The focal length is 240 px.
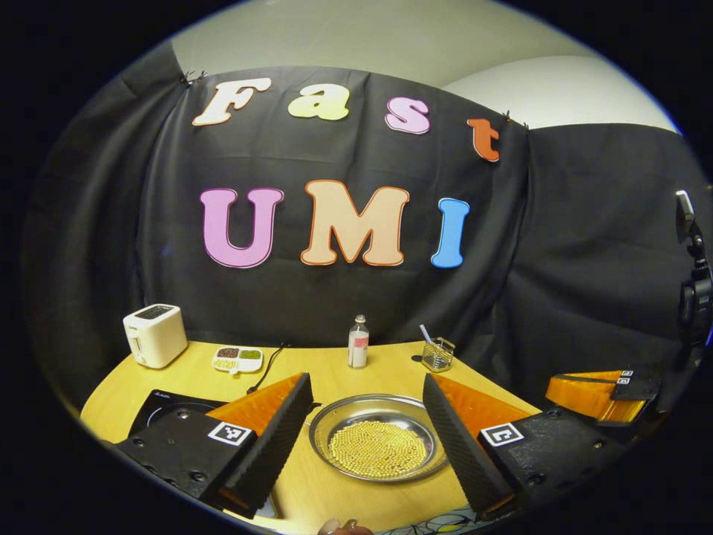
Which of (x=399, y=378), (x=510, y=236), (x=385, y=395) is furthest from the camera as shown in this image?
(x=510, y=236)

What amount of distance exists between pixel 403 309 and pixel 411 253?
23.4cm

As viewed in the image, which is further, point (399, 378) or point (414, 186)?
point (414, 186)

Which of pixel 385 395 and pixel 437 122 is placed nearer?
pixel 385 395

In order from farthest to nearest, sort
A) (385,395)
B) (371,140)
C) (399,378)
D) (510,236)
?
(510,236) > (371,140) > (399,378) > (385,395)

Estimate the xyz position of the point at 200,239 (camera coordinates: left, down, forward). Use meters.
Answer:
(0.548, -0.114, 0.703)

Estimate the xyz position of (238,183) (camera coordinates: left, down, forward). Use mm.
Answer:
(402, -320, 687)

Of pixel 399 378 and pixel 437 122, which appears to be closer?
pixel 399 378

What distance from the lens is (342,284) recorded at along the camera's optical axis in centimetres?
78.5

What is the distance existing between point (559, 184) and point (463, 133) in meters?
0.470

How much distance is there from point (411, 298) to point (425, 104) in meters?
0.875

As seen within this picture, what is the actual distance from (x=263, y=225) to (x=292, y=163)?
249mm

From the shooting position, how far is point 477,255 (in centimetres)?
82.9

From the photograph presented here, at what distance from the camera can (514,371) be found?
2.615ft

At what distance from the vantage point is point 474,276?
83.5 cm

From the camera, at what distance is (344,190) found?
727 millimetres

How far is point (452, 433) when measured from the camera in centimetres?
7.7

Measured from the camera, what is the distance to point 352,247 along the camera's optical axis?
75.9 cm

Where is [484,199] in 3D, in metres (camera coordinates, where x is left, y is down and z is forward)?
(-0.490, -0.303, 0.790)

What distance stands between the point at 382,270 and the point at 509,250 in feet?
1.816

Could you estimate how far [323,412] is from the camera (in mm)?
348

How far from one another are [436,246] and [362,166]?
40.2 centimetres

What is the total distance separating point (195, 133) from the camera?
624 mm
